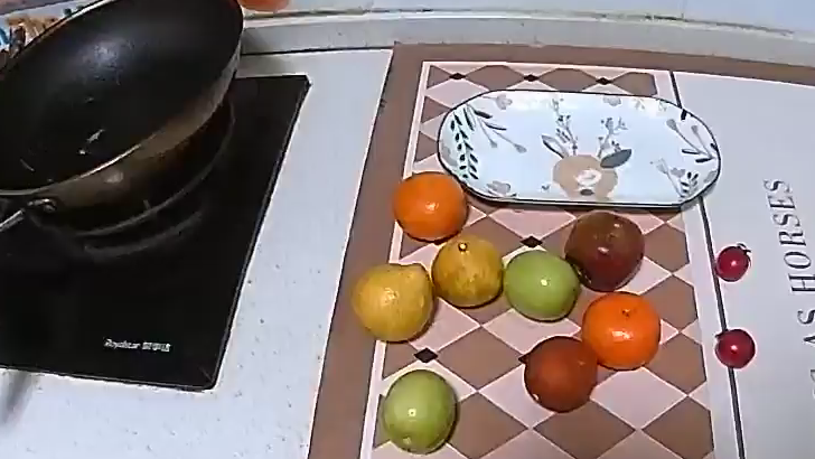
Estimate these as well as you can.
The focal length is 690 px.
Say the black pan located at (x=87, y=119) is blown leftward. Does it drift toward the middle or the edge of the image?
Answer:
The edge.
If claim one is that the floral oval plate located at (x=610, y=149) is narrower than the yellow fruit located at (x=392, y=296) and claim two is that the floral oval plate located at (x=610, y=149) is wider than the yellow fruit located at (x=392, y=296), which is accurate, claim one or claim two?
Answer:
Claim two.
